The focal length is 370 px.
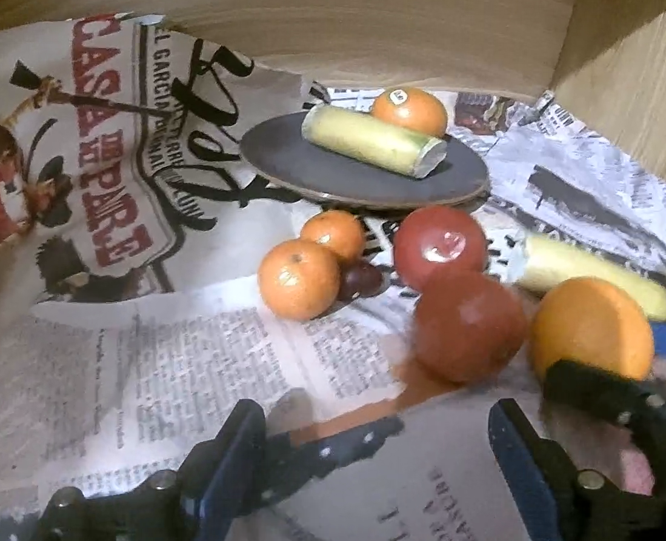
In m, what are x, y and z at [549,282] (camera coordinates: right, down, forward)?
(0.114, 0.004, 0.173)

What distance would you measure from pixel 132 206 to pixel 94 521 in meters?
0.218

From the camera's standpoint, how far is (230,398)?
0.437ft

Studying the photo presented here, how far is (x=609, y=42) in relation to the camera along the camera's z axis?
31.3 centimetres

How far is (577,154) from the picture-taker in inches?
16.11

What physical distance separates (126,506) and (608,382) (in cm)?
15.2

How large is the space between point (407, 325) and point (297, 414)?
6.9 centimetres

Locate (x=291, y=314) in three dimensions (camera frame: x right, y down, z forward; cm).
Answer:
(-1.8, 1.9, 16.2)

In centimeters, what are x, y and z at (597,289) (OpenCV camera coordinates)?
(11.3, 0.6, 13.1)

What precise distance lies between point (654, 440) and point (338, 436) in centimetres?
10.9

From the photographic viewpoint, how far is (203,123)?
0.997ft

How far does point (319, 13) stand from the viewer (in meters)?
0.329

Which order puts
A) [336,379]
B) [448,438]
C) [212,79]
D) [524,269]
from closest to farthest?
[448,438] < [336,379] < [524,269] < [212,79]

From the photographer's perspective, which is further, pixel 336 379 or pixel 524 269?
pixel 524 269

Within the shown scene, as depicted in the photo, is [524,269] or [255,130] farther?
[255,130]

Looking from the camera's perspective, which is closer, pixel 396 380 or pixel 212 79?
pixel 396 380

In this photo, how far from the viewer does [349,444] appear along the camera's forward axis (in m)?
0.122

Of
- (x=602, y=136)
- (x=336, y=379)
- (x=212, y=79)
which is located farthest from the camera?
(x=602, y=136)

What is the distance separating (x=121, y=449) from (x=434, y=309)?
13.0 cm

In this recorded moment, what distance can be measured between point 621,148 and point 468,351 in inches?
16.53

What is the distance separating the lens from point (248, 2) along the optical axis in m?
0.301

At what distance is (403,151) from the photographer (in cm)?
25.5

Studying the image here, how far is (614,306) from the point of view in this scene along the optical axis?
0.123m
